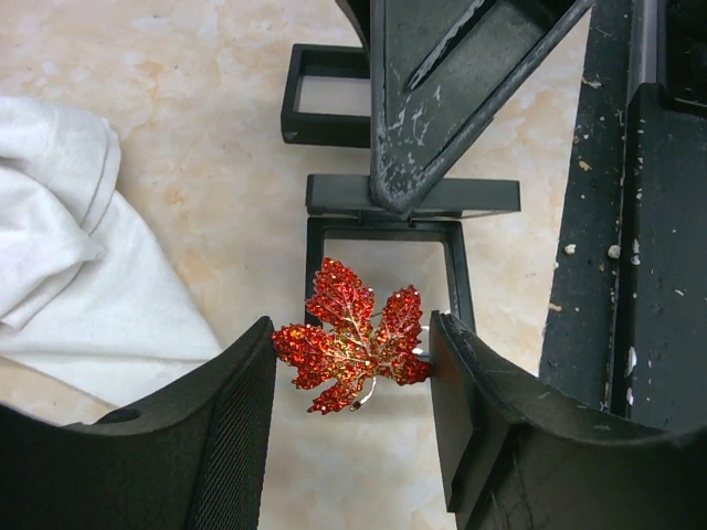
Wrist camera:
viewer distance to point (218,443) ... 8.7 centimeters
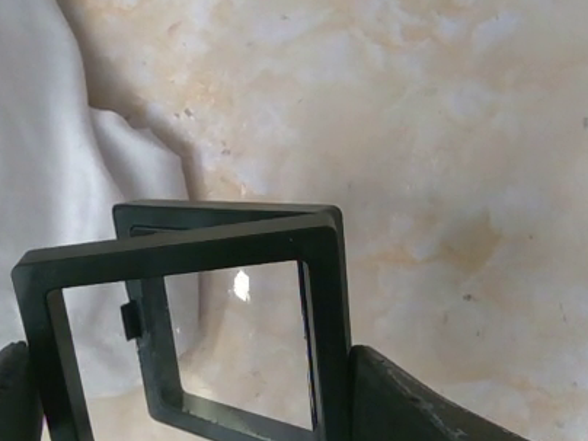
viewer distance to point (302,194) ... 22.7 centimeters
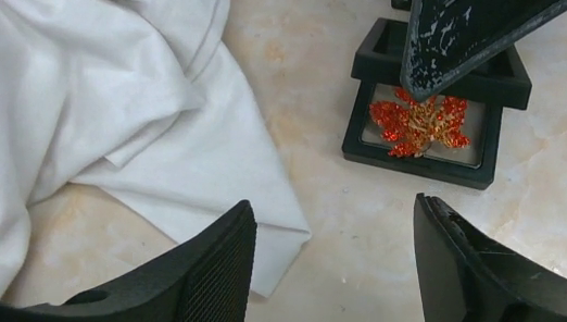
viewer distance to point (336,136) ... 22.9 centimeters
